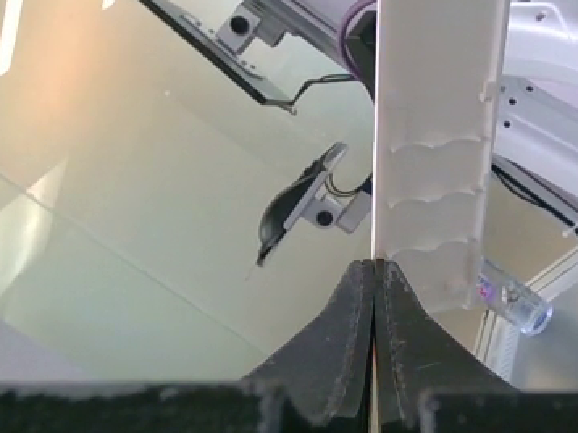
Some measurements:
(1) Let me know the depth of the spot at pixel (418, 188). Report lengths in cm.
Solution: ~14.6 centimeters
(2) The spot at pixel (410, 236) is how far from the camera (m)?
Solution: ~0.152 meters
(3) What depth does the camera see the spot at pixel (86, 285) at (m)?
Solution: ~1.798 meters
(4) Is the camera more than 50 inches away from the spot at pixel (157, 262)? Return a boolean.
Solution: true
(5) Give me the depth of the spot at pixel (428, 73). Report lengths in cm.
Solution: ~13.3 centimeters
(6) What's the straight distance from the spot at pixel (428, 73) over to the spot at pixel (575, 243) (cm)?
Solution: ~85.7 centimeters
